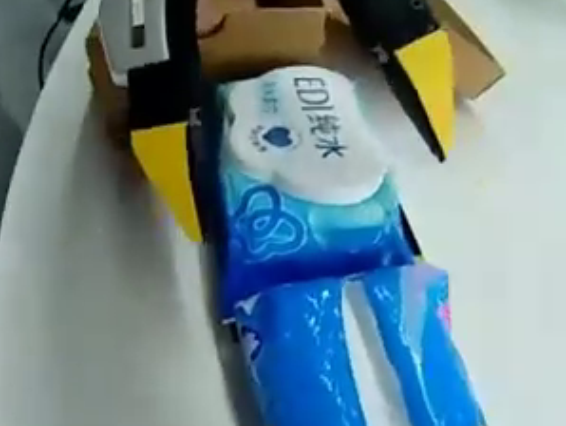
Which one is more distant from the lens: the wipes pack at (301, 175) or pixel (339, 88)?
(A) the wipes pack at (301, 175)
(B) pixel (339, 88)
B
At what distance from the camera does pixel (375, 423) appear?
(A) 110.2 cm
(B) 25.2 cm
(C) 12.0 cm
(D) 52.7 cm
C
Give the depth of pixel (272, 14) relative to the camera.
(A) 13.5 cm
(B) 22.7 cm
B
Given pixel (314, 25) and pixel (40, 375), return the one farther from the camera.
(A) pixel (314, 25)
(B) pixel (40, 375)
A
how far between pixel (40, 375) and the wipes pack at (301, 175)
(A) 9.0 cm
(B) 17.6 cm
B
